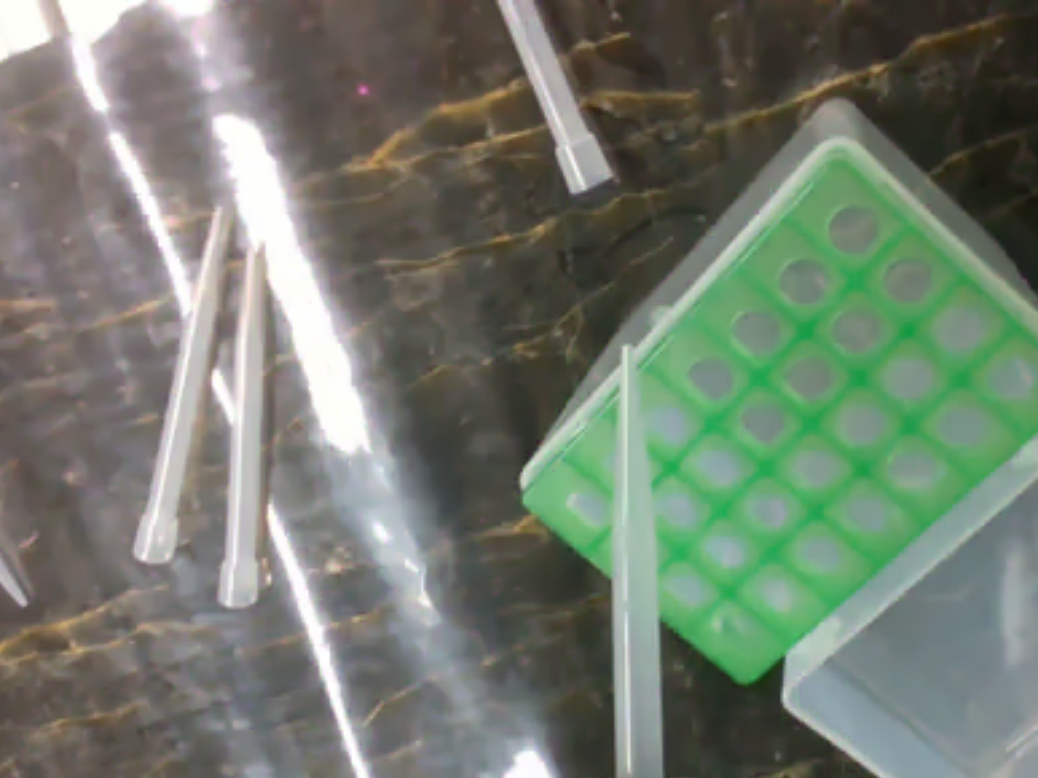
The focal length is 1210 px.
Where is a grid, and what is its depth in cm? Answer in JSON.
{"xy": [851, 384], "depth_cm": 29.6}
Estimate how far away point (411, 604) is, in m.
0.496
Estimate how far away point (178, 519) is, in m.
0.493
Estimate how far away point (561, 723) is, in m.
0.510
